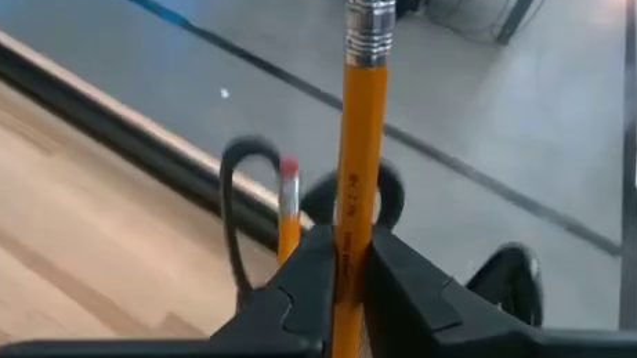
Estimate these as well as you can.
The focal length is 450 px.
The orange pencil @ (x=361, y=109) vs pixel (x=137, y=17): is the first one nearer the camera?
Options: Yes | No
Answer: Yes
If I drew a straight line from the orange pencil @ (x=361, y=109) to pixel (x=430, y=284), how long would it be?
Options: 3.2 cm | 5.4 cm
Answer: 3.2 cm
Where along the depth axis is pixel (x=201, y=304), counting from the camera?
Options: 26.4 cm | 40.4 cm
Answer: 26.4 cm
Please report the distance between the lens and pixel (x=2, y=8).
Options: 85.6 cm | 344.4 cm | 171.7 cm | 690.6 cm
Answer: 171.7 cm
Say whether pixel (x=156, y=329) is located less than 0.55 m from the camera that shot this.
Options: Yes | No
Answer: Yes
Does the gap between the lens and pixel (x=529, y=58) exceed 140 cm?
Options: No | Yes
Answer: Yes
